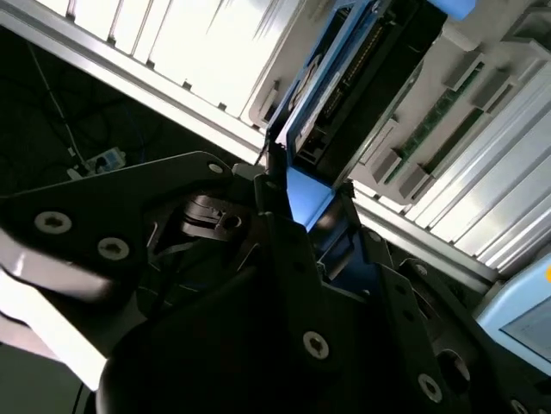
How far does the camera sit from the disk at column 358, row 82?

Roughly 12.6 cm from the viewpoint.

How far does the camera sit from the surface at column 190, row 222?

Roughly 10.3 cm from the viewpoint.

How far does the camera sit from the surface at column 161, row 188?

Roughly 9.0 cm from the viewpoint.

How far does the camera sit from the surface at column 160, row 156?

Roughly 120.2 cm from the viewpoint.

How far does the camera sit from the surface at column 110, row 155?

Roughly 119.5 cm from the viewpoint.

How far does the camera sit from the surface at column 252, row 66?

Roughly 32.4 cm from the viewpoint.

